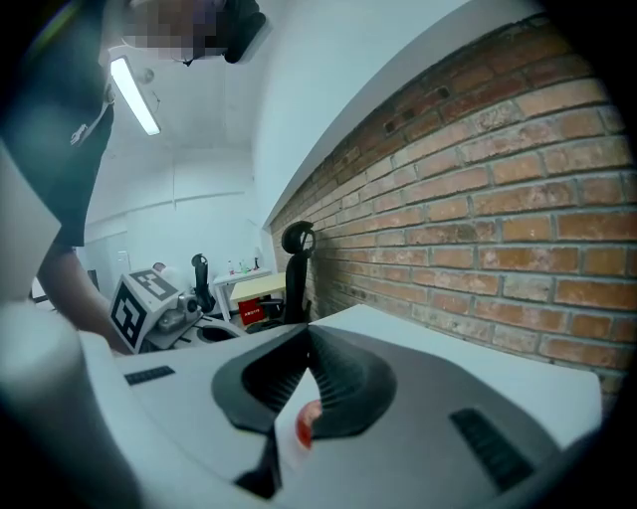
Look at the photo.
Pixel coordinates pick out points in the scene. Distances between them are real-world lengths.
How far is it from point (180, 279) over to point (194, 268)?
Answer:
About 27.5 centimetres.
How far is it from point (435, 221) over to point (342, 177)?
Answer:
About 40.6 centimetres.
How far is it from point (292, 139) over to point (245, 214)?
Answer:
About 178.1 centimetres.
camera to point (342, 177) distance pls
Answer:
58.4 centimetres.
Which one is more distant from the lens: point (194, 268) or point (292, 139)?
Answer:
I think point (194, 268).
Nearer to camera: point (180, 279), or point (435, 221)?
Answer:
Point (435, 221), by the look of it.
